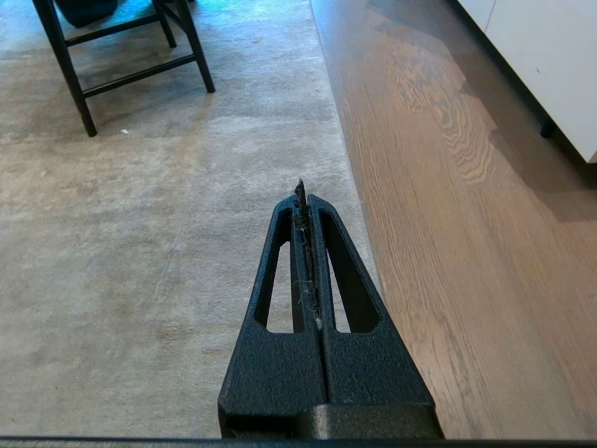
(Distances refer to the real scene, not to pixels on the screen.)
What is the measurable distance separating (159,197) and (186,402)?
520 millimetres

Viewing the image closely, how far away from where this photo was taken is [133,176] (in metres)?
1.06

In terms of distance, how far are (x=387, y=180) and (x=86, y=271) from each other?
2.465ft

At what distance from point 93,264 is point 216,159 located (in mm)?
415

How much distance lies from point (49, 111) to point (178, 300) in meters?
0.89

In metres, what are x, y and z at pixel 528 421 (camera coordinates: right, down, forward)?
(0.377, 0.325, 0.682)

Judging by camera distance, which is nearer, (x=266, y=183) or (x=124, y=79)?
(x=266, y=183)

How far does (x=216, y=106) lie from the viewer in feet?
4.08

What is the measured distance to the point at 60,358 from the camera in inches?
29.45

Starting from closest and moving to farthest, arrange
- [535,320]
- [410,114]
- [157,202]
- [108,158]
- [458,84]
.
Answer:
[535,320]
[157,202]
[108,158]
[410,114]
[458,84]

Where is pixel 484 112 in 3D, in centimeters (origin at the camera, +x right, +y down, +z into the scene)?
(52.9, -32.0, 119.8)

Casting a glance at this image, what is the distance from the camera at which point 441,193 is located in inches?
39.42

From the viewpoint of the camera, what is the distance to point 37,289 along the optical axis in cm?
84.5

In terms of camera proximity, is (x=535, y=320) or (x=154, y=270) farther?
(x=154, y=270)

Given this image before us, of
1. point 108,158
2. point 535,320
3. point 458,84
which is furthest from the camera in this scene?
point 458,84

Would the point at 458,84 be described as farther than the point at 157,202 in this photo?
Yes

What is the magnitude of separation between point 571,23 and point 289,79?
2.447ft

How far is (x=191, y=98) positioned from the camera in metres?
1.27

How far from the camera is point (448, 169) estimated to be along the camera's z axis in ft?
3.45

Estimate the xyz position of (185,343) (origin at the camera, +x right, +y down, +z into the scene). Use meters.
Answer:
(-0.224, 0.234, 0.765)

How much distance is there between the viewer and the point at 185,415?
0.68m

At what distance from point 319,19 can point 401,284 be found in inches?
46.83

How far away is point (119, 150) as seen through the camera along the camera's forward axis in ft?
3.69
